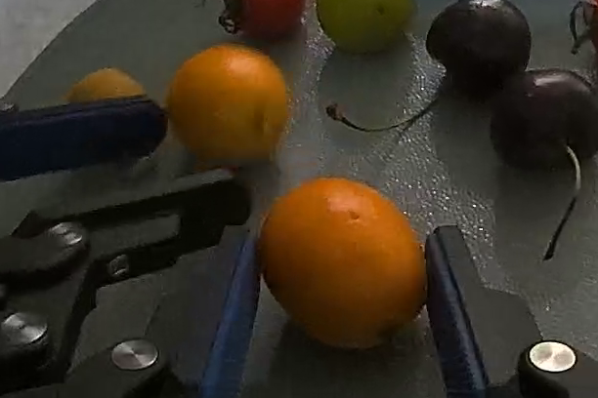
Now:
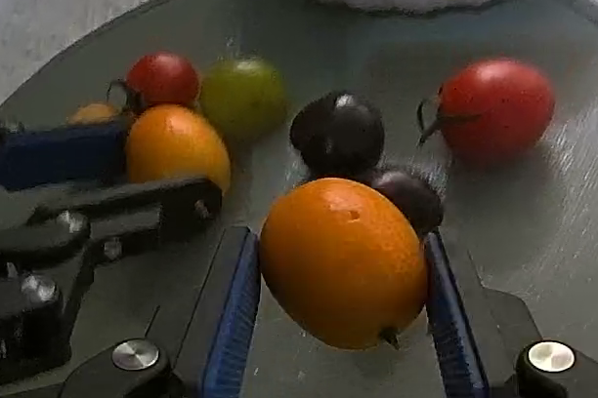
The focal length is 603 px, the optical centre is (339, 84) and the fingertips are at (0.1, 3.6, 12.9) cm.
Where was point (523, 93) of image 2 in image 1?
out of view
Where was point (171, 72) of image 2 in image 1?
out of view
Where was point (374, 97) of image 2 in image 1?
[517, 2]
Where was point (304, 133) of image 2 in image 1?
[442, 38]
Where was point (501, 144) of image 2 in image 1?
out of view
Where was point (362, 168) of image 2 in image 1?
[505, 76]
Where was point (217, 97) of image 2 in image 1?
[337, 1]
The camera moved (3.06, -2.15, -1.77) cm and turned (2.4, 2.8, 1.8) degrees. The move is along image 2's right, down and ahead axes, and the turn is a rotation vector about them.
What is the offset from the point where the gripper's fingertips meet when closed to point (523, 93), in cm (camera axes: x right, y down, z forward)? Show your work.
In image 1: out of view, so can't triangulate
Depth ≈ 16.0 cm
Right of the camera ≈ 5.1 cm
Down from the camera ≈ 0.2 cm
From the fingertips = (right, down, depth) - fingertips = (5.1, 0.2, 16.0) - (0.1, 3.6, 12.9) = (5.0, -3.4, 3.1) cm
Would the fingertips close on that exact spot? no
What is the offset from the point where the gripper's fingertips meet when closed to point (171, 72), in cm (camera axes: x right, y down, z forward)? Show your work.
In image 1: out of view, so can't triangulate
Depth ≈ 21.1 cm
Right of the camera = (x - centre x) * depth / focal length = (171 - 339) * 21.1 / 603 = -5.9 cm
Down from the camera = (y - centre y) * depth / focal length = (72 - 84) * 21.1 / 603 = -0.4 cm
From the fingertips = (right, down, depth) - fingertips = (-5.9, -0.4, 21.1) - (0.1, 3.6, 12.9) = (-6.0, -4.0, 8.2) cm
Would the fingertips close on that exact spot? no
